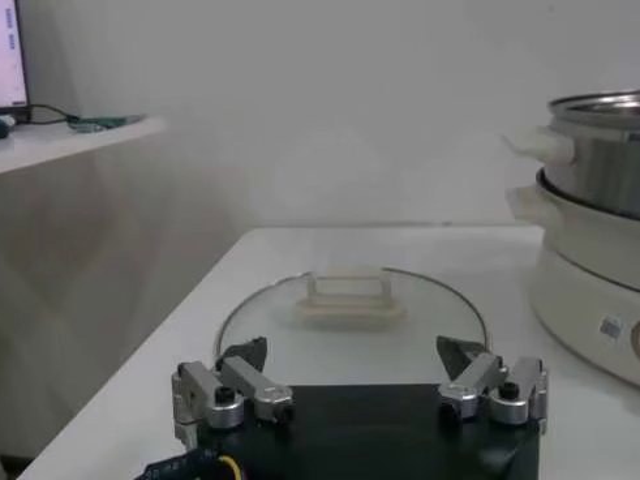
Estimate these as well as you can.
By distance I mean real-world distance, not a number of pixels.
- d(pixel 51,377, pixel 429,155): 1.048 metres
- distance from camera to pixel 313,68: 0.689 metres
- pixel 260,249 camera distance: 0.703 metres
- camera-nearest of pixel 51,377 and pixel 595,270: Pixel 595,270
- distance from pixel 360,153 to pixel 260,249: 0.233 metres
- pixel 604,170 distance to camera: 0.318 metres
